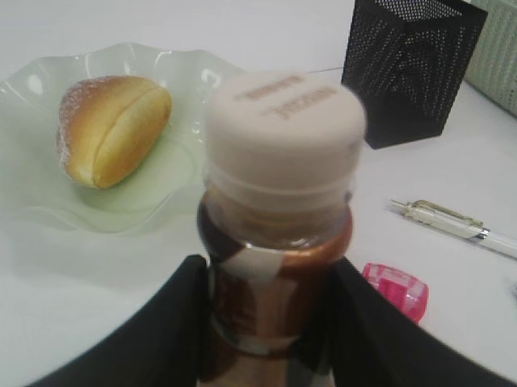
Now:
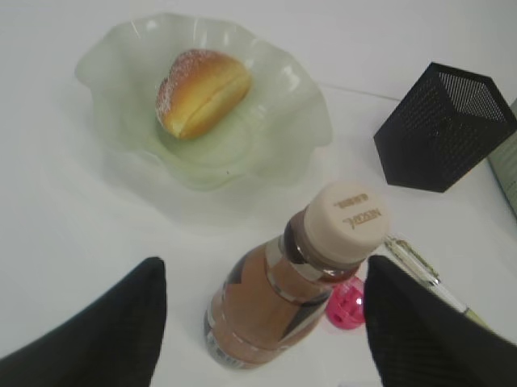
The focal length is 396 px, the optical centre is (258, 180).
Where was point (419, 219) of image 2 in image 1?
[427, 172]
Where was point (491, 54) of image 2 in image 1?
out of view
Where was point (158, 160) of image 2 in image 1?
[81, 223]
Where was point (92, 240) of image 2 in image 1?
[8, 358]
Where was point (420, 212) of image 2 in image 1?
[424, 164]
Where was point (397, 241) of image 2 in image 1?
[412, 204]
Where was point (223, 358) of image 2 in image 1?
out of view
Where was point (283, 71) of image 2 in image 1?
[203, 76]
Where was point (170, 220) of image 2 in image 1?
[113, 290]
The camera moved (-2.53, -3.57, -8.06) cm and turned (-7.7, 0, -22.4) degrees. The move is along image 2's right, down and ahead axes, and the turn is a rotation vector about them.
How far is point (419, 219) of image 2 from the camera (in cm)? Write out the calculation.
In image 1: (427, 172)
Lens distortion: small
Corrected for the turn = (427, 172) rotated by (7.7, 0, 22.4) degrees = (428, 185)
Shift in y = 185 - 219 = -34 px
Pixels from centre = 185 - 180 = 5 px
Depth = (focal length * move down - pixels from centre * move ahead) / shift = (396 * (-3.57) - 5 * (-8.06)) / (-34) = (-1413.72 - (-40.3)) / (-34) = -1373.42 / (-34) = 40.4 cm
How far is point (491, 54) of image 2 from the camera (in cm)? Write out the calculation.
In image 1: out of view, so can't triangulate
Depth: about 68.2 cm
